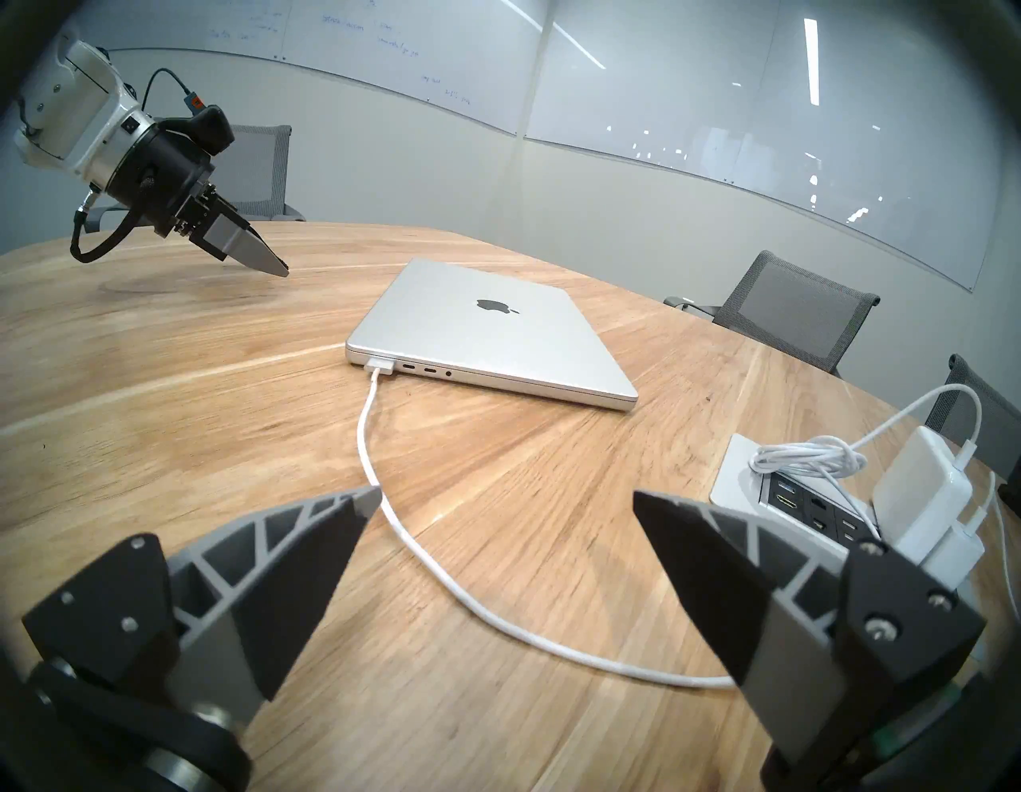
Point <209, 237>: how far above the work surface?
58 millimeters
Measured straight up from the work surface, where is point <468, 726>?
0 millimeters
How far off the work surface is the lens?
135 millimeters
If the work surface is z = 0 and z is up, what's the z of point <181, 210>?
79 millimeters
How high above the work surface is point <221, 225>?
67 millimeters
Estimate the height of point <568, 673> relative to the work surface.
0 millimeters
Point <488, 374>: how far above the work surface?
15 millimeters
